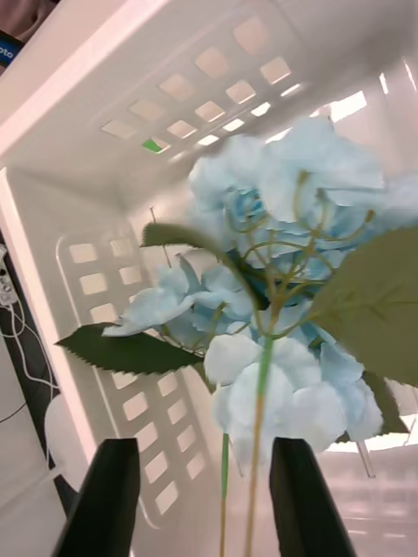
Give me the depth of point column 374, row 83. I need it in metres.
About 0.217 m from the camera.
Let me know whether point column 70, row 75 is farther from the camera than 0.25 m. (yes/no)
No.
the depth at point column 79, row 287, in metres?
0.262 m or so.
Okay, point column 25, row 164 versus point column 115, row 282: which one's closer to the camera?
Point column 25, row 164 is the nearer one.
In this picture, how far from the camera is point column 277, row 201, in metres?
Looks like 0.176 m.
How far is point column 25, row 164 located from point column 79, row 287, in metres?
Close to 0.096 m.
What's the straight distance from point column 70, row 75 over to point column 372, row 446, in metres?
Around 0.315 m, point to point.
